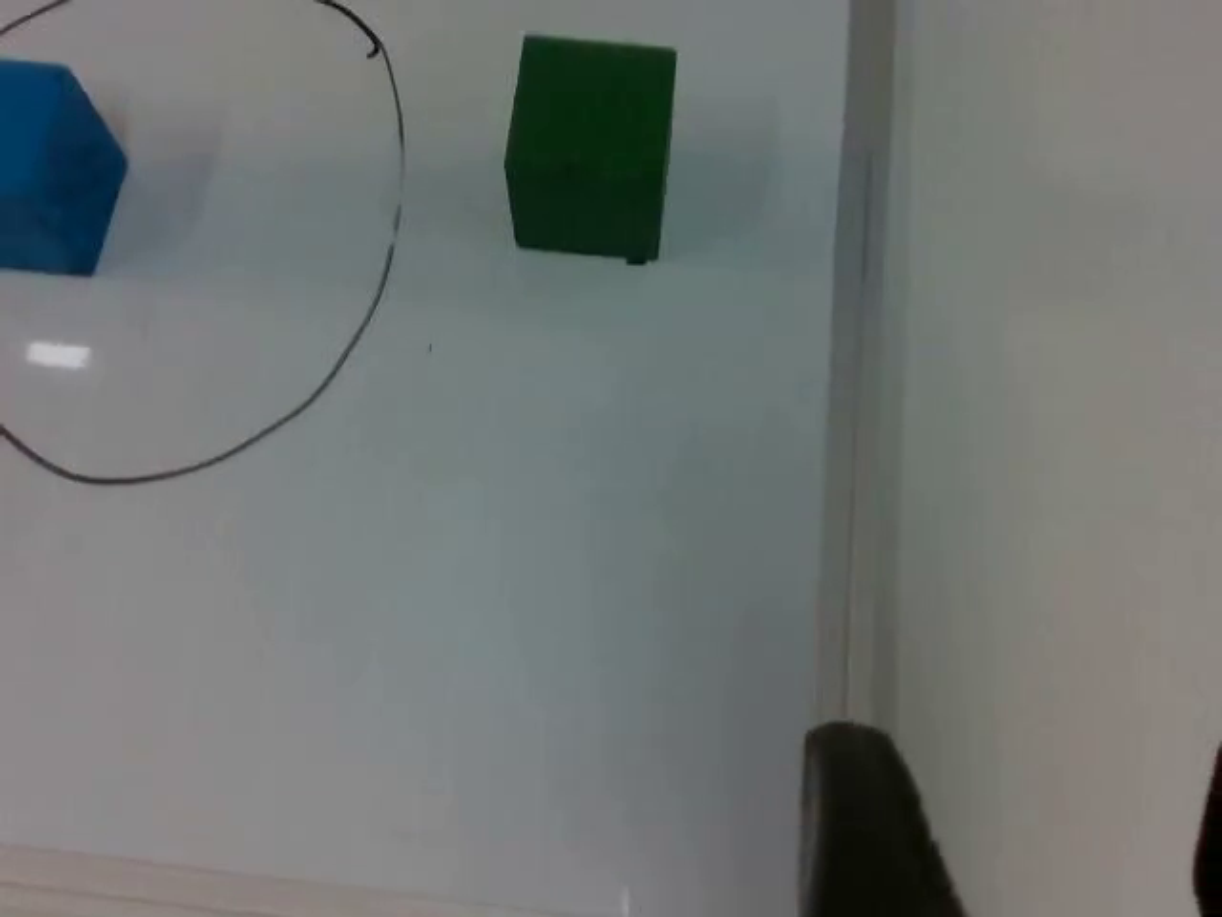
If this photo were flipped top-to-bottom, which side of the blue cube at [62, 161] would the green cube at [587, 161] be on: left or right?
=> right
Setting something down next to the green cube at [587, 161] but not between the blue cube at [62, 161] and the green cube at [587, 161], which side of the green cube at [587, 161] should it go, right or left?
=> right
